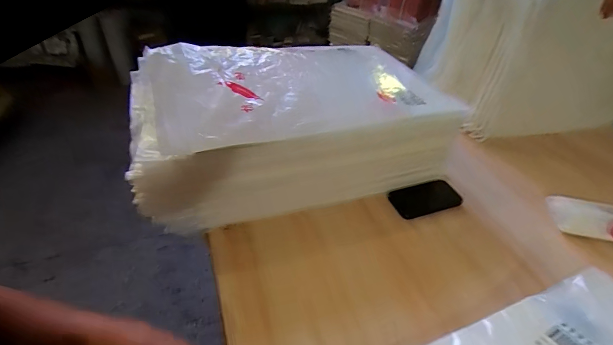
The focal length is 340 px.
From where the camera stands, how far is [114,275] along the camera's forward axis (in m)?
1.440

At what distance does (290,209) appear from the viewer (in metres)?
0.650

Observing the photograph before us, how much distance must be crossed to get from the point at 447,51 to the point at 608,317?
0.699 m

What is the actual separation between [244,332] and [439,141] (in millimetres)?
489

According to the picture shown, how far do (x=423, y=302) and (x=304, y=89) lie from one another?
40.9 centimetres

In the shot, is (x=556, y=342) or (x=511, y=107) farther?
(x=511, y=107)

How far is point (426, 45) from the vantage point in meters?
1.001

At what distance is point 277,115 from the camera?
0.554 m

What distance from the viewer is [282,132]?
1.791ft

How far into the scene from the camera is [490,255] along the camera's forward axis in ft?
2.014

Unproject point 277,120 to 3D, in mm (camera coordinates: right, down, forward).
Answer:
(-48, -84, 547)

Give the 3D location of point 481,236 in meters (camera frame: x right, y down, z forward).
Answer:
(0.334, 0.123, 0.641)

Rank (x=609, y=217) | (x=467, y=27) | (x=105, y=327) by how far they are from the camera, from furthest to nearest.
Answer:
(x=467, y=27) > (x=609, y=217) > (x=105, y=327)

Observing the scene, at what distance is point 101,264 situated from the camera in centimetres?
148.3

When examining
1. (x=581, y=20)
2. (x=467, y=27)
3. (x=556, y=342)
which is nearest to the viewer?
(x=556, y=342)

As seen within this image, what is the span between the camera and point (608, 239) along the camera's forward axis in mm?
633

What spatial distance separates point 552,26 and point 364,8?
138.0cm

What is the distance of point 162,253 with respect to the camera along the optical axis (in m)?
1.477

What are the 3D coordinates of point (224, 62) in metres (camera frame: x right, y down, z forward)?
(-0.148, -0.198, 0.603)

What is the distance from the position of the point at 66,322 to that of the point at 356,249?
420 mm

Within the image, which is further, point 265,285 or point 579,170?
point 579,170

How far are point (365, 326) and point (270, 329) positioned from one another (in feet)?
0.454

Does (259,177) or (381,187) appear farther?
(381,187)
